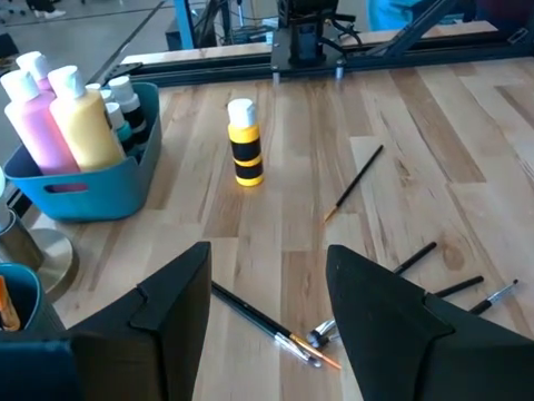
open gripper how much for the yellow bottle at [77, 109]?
4.7 cm
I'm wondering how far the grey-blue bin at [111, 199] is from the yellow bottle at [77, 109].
10.0 cm
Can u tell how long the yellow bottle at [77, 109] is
10.1 cm
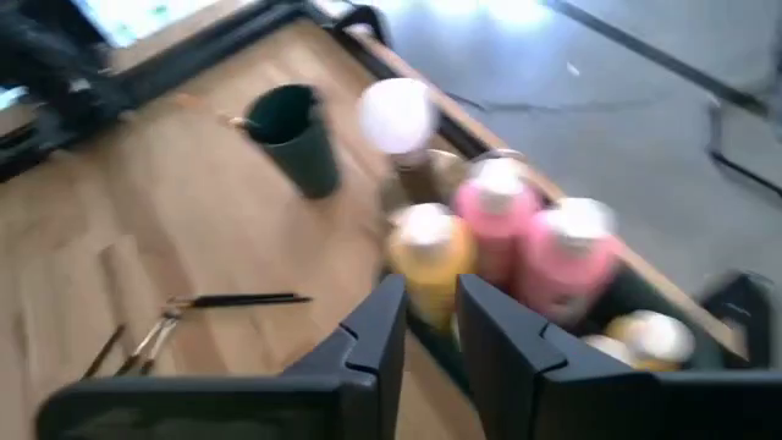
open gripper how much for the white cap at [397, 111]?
5.9 cm
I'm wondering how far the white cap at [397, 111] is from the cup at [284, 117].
16.2 cm
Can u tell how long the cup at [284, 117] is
10.9 cm
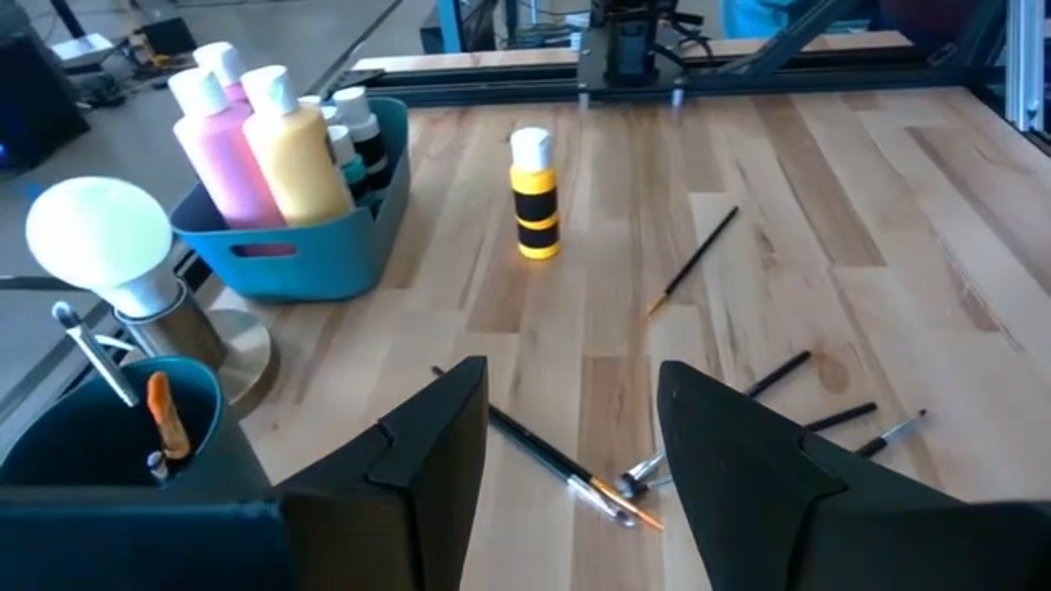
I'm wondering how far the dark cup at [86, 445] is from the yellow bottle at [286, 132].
19.9 cm
